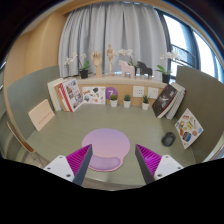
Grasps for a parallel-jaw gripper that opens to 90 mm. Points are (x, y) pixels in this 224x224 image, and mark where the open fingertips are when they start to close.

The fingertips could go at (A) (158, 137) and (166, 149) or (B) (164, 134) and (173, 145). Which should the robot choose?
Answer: B

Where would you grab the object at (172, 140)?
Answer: [[162, 135], [174, 144]]

